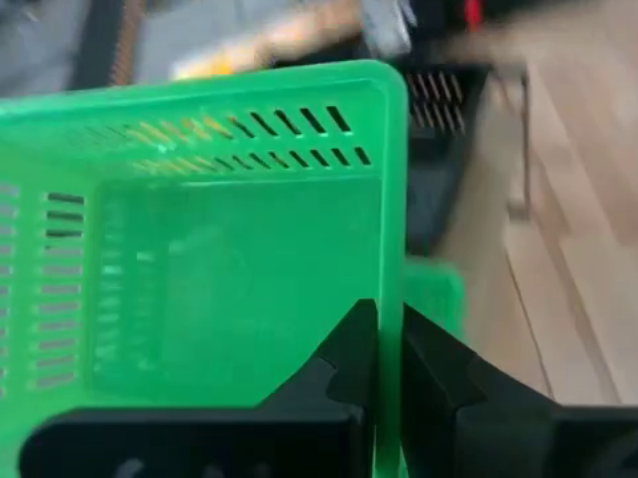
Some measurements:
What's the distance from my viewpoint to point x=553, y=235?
I'd say 37.4 cm.
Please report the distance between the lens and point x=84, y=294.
Point x=84, y=294 sits about 19.7 cm away.
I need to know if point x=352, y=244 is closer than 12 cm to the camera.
no
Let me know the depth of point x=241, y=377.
17.3 cm, roughly.
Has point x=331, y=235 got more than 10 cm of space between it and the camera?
yes
